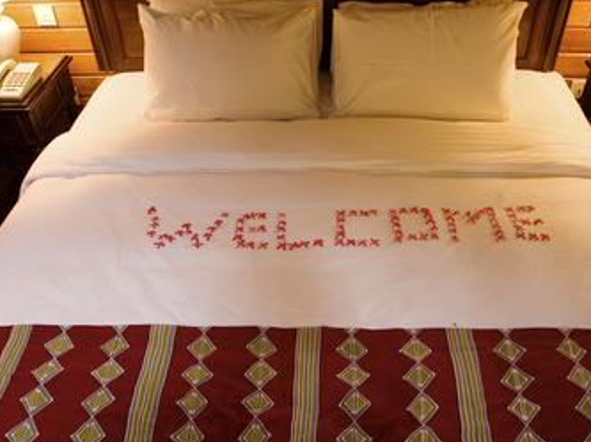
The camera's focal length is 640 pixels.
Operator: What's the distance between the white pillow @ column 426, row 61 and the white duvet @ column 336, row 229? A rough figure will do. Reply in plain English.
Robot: Straight-line distance, the white pillow @ column 426, row 61 to the white duvet @ column 336, row 229: 0.7 m.
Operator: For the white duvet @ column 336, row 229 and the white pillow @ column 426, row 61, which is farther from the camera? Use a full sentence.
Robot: Given the white duvet @ column 336, row 229 and the white pillow @ column 426, row 61, the farther one from the lens is the white pillow.
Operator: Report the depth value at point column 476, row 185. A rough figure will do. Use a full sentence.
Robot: Point column 476, row 185 appears at a camera distance of 1.9 m.
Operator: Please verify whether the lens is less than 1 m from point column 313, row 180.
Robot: no
